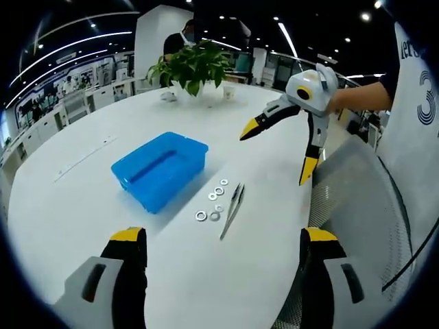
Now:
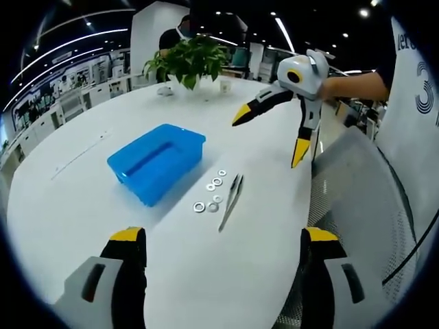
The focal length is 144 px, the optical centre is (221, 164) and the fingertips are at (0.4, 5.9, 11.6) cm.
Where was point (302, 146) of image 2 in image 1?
[310, 164]
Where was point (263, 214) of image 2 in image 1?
[264, 223]
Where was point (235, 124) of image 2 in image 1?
[243, 139]
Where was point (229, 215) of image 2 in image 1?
[231, 224]
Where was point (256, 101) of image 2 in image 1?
[264, 116]
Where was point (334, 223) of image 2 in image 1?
[333, 231]
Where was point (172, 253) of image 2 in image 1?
[174, 259]
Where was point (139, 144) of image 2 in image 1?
[143, 151]
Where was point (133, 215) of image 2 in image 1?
[136, 221]
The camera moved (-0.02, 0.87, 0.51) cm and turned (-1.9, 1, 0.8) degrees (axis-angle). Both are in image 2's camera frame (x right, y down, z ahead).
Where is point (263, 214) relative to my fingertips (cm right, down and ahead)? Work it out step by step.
In image 1: (264, 223)
Lens distortion: small
Without the rotation = (264, 223) rotated by (1.9, -1, -0.8) degrees = (262, 217)
Disparity in y = 217 - 214 = 3 px, too small to triangulate
Depth by eye ≈ 21.8 cm
Right of the camera ≈ 6.9 cm
Down from the camera ≈ 8.1 cm
Offset = (right, down, depth) - fingertips = (6.9, 8.1, 21.8) - (0.4, 5.9, 11.6) = (6.5, 2.2, 10.2) cm
Between the fingers? no
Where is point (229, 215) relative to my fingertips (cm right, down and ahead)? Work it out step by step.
In image 1: (231, 224)
Lens distortion: small
Without the rotation = (231, 224) rotated by (1.9, -1, -0.8) degrees = (229, 218)
Disparity in y = 218 - 215 = 3 px, too small to triangulate
Depth by eye ≈ 21.2 cm
Right of the camera ≈ 1.3 cm
Down from the camera ≈ 7.9 cm
Offset = (right, down, depth) - fingertips = (1.3, 7.9, 21.2) - (0.4, 5.9, 11.6) = (0.9, 2.0, 9.6) cm
Between the fingers? no
